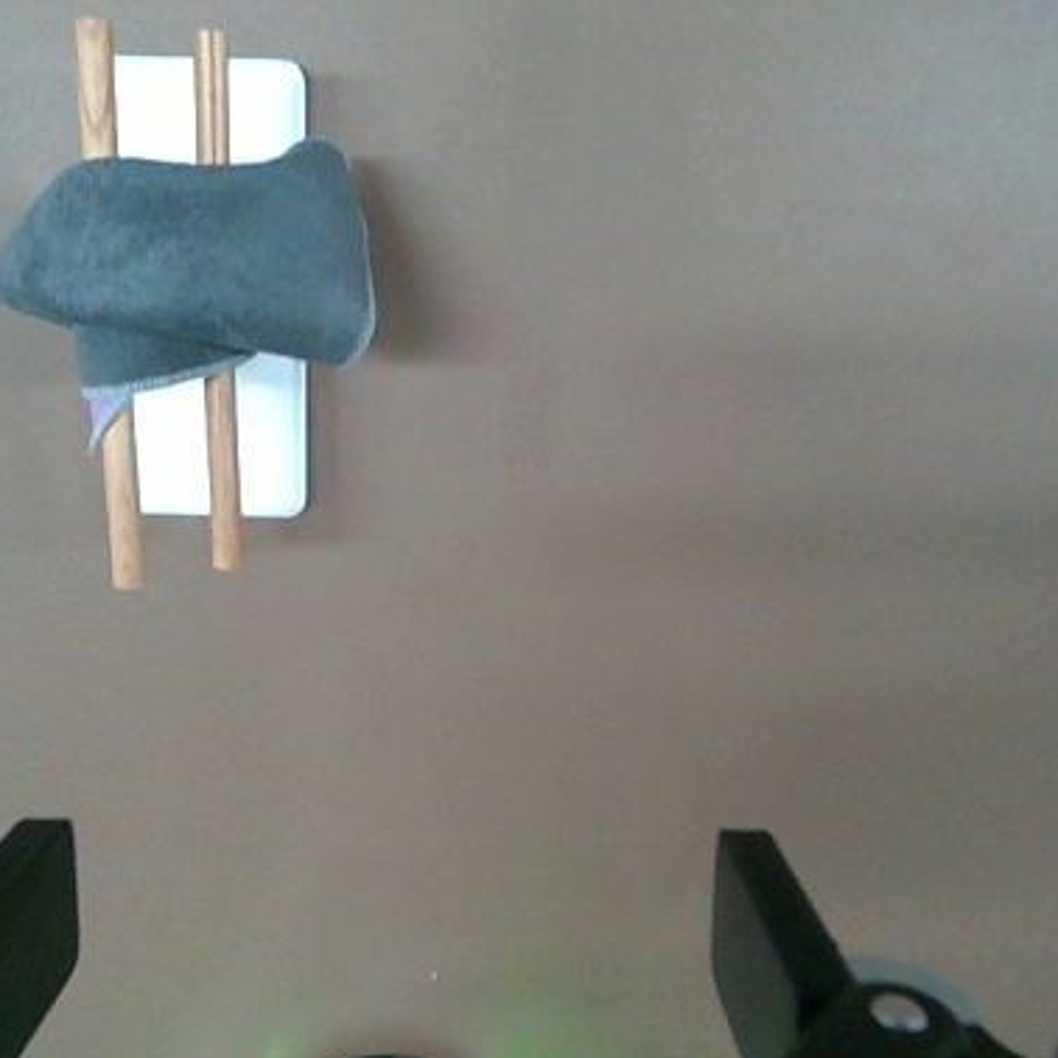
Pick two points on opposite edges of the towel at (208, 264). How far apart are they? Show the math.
Real span ≈ 14.3 cm
Endpoints: (46, 318), (363, 214)
Span in pixels = √((363 - 46)² + (318 - 214)²) = 334 px
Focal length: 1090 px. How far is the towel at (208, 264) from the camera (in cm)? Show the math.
Depth = focal length × real span / span in pixels = 1090 × 14.3 / 334 = 46.7 cm
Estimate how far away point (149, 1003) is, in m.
0.685
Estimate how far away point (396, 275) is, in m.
0.581
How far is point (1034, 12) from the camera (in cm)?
54.8
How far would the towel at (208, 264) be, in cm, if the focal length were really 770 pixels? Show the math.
Depth = focal length × real span / span in pixels = 770 × 14.3 / 334 = 33.0 cm
